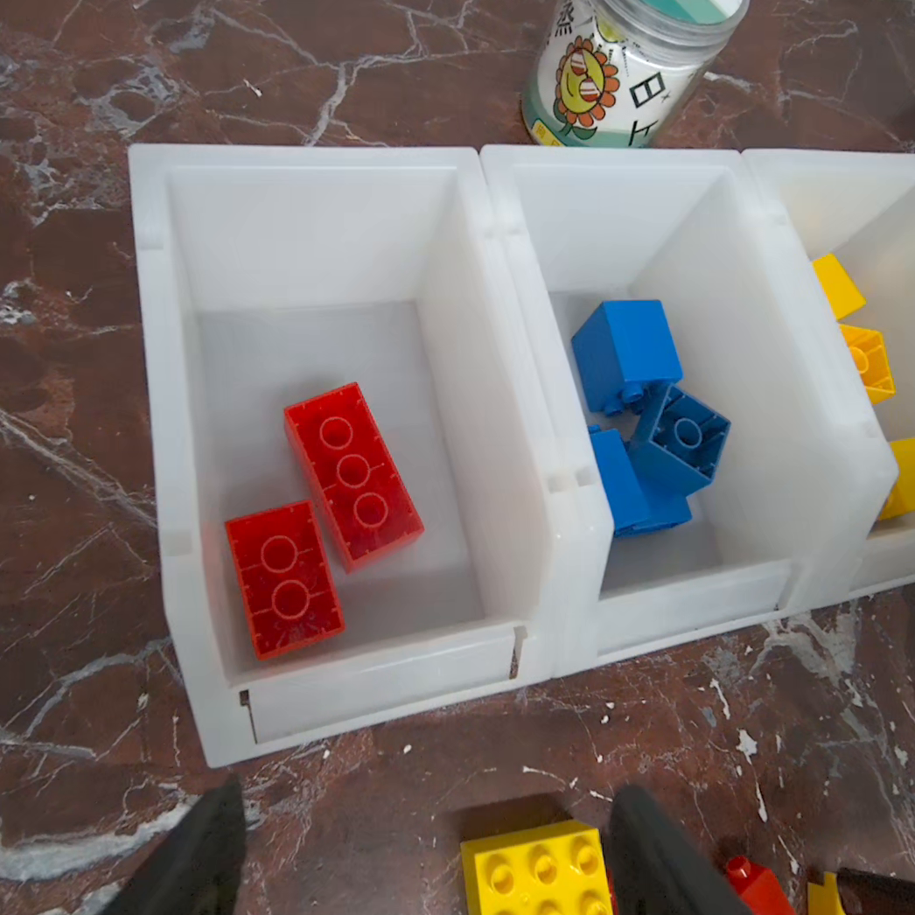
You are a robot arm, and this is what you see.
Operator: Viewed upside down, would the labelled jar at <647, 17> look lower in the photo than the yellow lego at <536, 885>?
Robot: yes
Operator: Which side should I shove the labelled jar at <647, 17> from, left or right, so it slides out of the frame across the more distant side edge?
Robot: right
